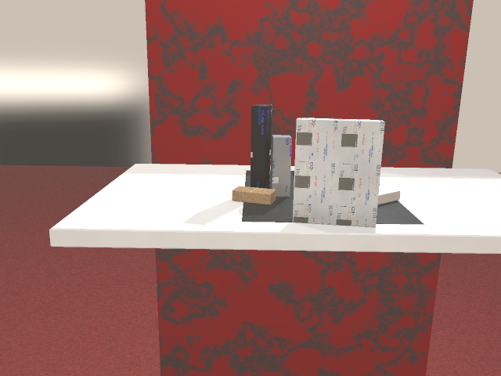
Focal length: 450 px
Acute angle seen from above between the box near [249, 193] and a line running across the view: 18°
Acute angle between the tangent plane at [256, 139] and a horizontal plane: 90°
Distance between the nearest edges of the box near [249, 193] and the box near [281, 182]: 2 centimetres
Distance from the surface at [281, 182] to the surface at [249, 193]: 8 centimetres
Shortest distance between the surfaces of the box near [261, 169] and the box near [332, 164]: 15 centimetres
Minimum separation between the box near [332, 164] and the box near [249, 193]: 8 centimetres
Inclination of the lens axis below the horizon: 14°
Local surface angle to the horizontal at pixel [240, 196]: 90°
